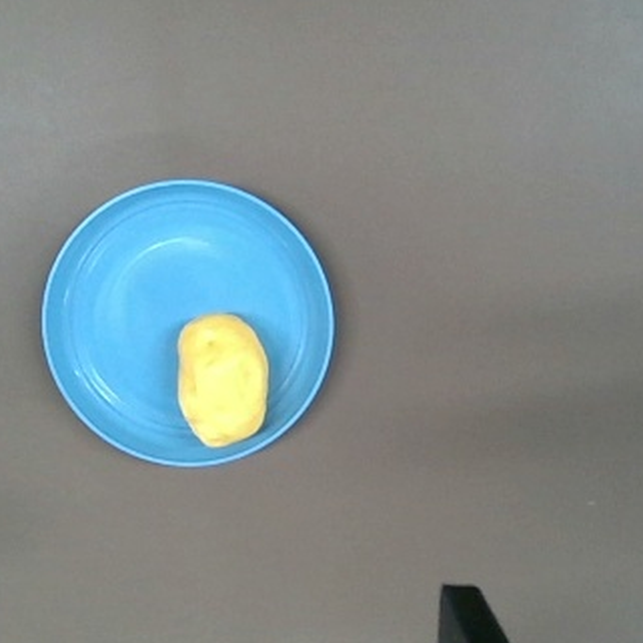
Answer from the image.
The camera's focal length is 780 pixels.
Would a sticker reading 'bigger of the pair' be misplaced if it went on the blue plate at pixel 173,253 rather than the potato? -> no
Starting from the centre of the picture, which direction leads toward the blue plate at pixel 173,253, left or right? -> left
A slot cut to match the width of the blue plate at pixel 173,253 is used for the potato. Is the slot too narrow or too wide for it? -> too wide
